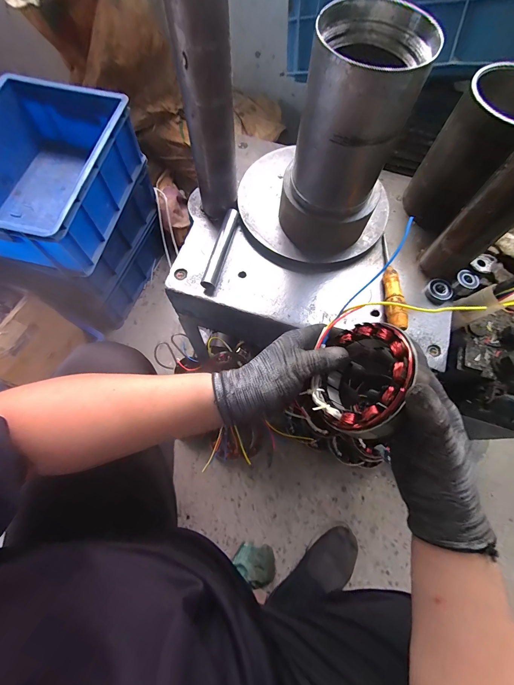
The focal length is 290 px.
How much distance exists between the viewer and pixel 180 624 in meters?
0.245

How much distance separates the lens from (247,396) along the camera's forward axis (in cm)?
29.5

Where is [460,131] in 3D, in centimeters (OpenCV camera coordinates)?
(28.1, -29.1, 40.3)

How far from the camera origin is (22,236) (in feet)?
1.781

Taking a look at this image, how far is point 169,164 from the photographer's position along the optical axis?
0.919 meters

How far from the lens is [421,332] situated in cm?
46.4

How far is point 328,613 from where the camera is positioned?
1.447 ft

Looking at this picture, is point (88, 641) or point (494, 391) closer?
point (88, 641)

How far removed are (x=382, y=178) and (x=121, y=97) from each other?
1.941ft

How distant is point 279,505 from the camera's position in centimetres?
77.8

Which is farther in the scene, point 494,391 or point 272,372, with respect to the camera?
point 494,391

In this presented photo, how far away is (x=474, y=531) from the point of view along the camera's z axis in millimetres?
242

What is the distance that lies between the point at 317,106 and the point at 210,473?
0.801m

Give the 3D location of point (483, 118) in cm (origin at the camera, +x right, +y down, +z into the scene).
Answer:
(29.3, -29.0, 37.7)

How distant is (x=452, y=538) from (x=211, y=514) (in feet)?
2.167

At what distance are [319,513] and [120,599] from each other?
0.622 m

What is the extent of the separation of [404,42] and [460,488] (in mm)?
431

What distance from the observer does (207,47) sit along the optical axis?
30.6 cm

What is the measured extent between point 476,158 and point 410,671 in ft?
2.013

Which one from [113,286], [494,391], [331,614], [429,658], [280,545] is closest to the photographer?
[429,658]

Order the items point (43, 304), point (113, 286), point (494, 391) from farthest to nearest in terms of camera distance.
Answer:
1. point (113, 286)
2. point (43, 304)
3. point (494, 391)

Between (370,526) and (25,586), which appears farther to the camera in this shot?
(370,526)

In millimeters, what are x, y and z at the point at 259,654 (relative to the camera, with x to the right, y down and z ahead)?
(2, 315, 294)
